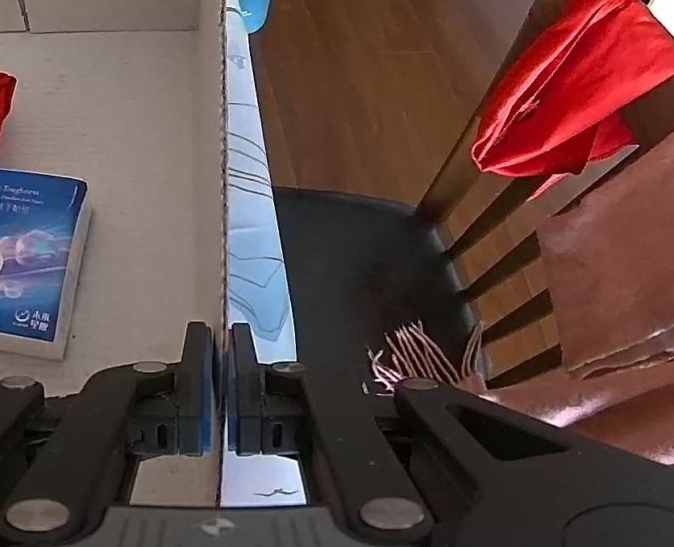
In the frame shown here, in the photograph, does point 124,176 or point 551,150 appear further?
point 551,150

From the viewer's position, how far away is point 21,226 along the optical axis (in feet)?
0.709

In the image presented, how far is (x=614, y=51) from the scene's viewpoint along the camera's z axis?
0.331m

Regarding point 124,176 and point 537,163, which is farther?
point 537,163

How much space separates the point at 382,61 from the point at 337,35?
0.125m

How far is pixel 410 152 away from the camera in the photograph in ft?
3.951

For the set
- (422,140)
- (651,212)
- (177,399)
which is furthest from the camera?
(422,140)

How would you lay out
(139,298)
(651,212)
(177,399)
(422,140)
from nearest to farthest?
(177,399), (139,298), (651,212), (422,140)

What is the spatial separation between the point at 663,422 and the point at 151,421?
0.315 meters

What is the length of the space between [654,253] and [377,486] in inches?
13.08

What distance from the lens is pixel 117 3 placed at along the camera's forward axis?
0.895 feet

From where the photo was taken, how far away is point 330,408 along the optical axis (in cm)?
8.6

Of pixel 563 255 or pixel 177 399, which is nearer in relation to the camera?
pixel 177 399

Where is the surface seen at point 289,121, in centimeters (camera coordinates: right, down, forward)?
(-9.2, -30.9, 118.4)

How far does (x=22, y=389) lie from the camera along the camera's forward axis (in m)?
0.079

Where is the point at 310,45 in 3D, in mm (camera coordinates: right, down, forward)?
(-49, -511, 1277)

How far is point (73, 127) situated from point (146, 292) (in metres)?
0.095

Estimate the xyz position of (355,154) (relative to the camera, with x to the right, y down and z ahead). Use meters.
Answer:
(0.040, -0.236, 1.179)

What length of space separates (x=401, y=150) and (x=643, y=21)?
88.4 cm

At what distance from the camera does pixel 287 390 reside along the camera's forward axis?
95 mm

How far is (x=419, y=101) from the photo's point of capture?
126.4 cm

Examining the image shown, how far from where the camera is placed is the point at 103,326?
0.232m

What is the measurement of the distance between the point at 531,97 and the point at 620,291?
140 millimetres
